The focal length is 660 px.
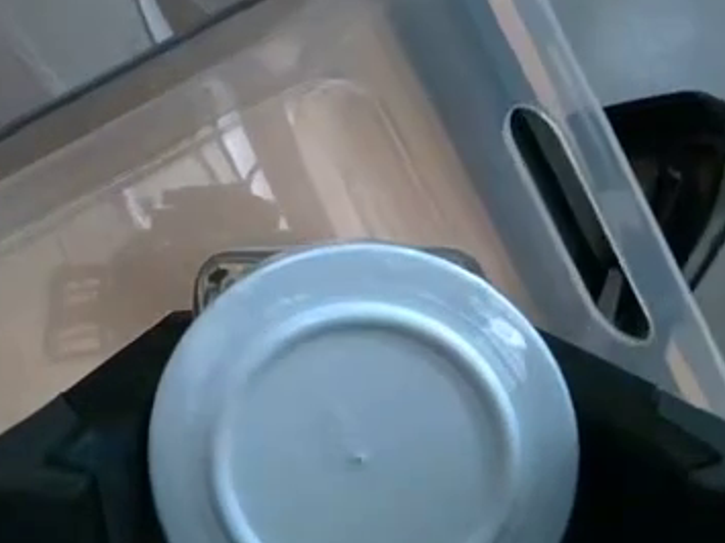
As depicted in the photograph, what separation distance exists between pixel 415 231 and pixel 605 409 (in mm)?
133

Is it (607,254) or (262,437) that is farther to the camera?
(607,254)

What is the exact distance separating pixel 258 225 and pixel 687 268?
0.113 m

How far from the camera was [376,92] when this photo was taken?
202 mm

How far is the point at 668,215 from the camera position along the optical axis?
0.191m

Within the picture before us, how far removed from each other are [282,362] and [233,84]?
0.451 feet

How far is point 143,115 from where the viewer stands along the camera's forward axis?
7.26 inches

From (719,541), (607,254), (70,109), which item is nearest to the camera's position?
(719,541)

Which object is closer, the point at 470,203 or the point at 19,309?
the point at 19,309

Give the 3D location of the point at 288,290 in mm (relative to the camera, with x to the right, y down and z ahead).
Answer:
(-8, 2, 75)

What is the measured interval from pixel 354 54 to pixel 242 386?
0.150 metres

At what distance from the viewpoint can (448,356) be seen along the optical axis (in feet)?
0.243

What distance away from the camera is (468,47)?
8.07 inches

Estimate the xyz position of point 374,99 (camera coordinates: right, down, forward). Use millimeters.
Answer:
(3, -52, 202)

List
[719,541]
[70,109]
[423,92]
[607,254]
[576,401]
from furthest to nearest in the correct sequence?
[423,92]
[70,109]
[607,254]
[576,401]
[719,541]

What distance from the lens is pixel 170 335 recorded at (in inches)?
3.74

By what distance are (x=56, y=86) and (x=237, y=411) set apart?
14.7 cm

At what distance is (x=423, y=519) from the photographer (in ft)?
0.240

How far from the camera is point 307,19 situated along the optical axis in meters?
0.194

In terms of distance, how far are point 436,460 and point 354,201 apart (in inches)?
5.33

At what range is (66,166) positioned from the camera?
0.180m

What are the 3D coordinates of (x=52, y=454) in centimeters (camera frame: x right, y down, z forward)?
(-3.0, 1.8, 6.1)

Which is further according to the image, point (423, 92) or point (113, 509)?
point (423, 92)
